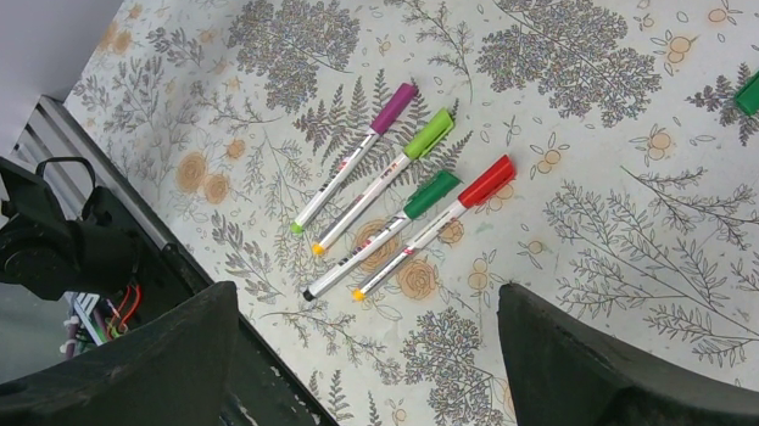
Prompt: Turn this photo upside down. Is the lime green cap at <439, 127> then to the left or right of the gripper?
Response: left

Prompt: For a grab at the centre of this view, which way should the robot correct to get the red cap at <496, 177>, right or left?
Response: right

